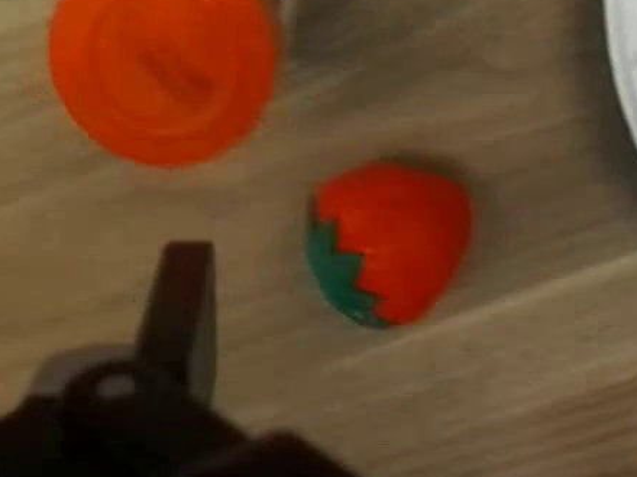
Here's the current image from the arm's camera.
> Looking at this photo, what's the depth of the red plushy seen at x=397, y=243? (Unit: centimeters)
28.2
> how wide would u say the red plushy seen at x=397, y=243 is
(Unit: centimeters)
4.5
